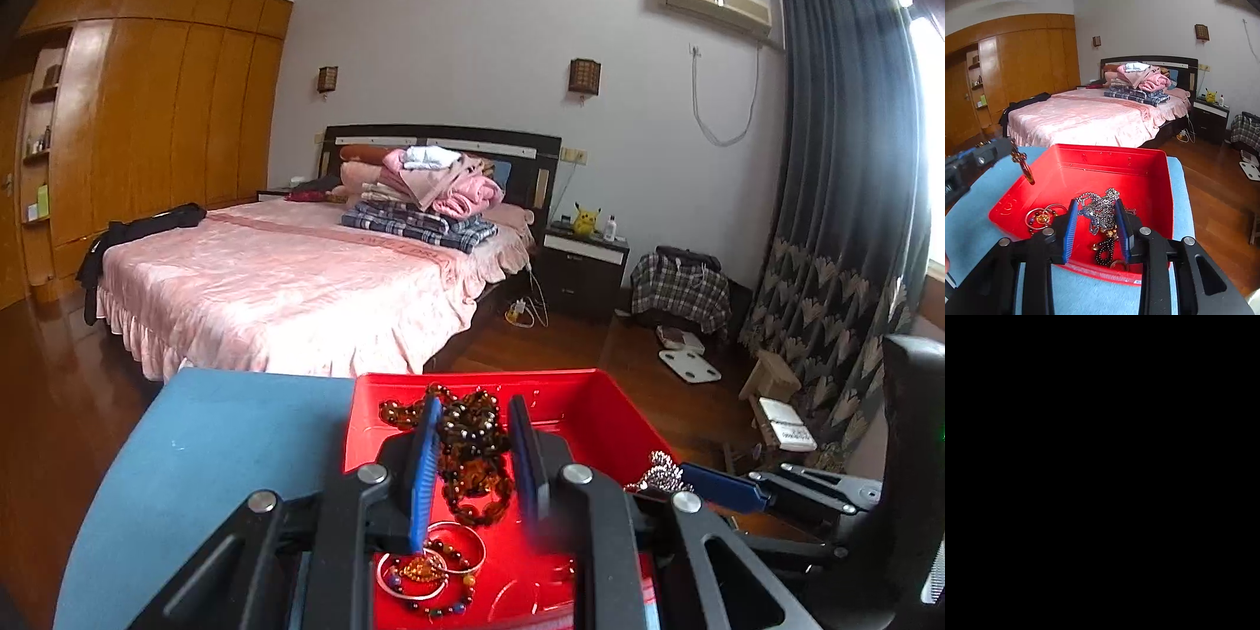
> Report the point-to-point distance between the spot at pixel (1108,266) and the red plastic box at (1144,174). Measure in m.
0.21 m
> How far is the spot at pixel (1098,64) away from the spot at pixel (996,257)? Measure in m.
3.47 m
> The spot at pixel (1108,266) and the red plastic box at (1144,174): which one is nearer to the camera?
the spot at pixel (1108,266)
